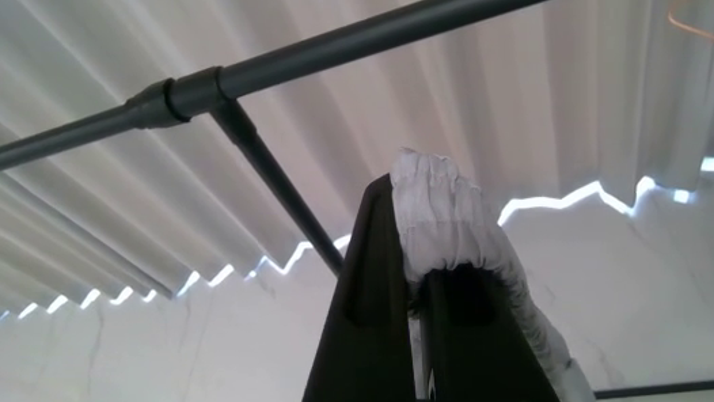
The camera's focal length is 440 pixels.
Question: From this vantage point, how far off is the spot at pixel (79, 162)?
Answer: About 132.8 centimetres.

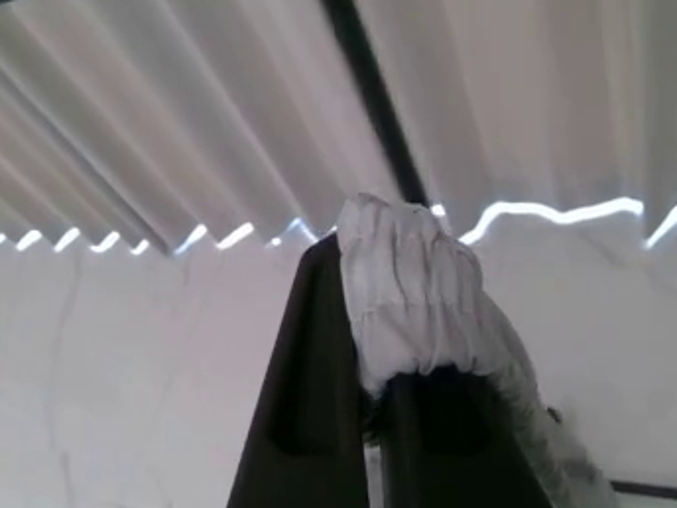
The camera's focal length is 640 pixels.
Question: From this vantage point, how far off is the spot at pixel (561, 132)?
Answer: About 131.4 centimetres.

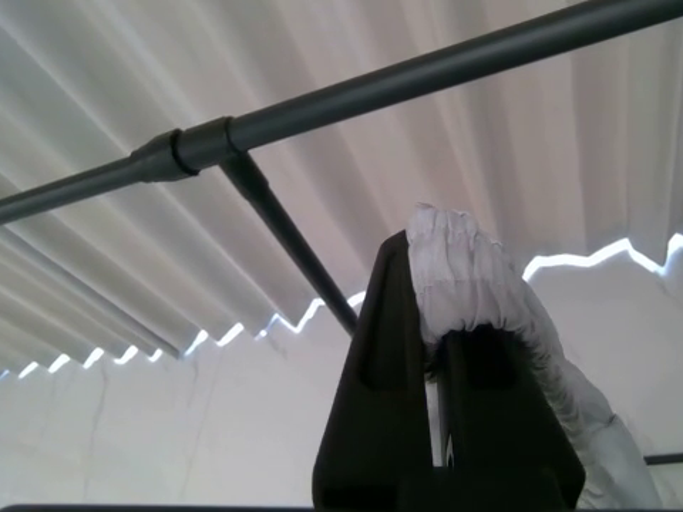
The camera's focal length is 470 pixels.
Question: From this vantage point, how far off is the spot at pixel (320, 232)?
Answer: About 138.4 centimetres.

